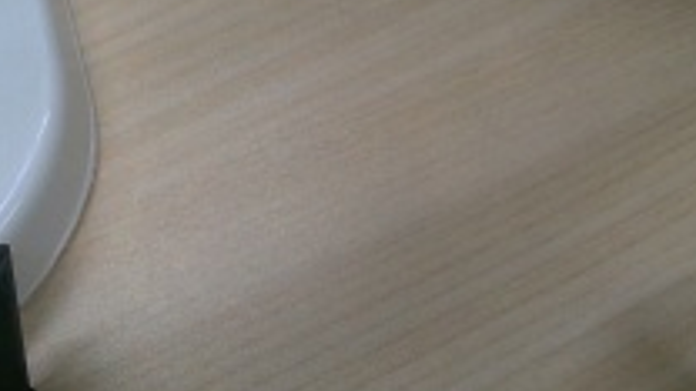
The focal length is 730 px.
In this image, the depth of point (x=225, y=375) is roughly 9.6 centimeters.
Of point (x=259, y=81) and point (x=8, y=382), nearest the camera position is point (x=8, y=382).
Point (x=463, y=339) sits 10.1 centimeters from the camera.
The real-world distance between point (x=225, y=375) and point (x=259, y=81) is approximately 5.0 centimeters.
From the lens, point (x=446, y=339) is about 10.1 centimeters away.
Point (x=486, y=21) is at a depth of 13.0 centimeters.
